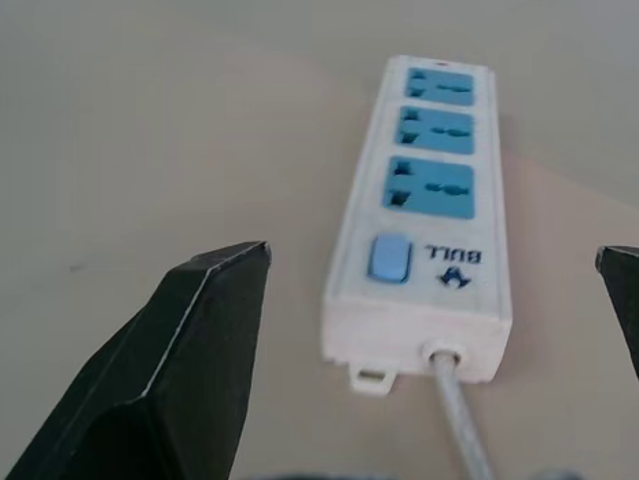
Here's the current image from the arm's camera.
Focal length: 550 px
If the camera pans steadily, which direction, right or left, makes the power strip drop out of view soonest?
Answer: left
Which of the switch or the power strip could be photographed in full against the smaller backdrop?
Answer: the switch
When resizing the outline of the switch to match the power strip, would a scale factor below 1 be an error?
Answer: yes
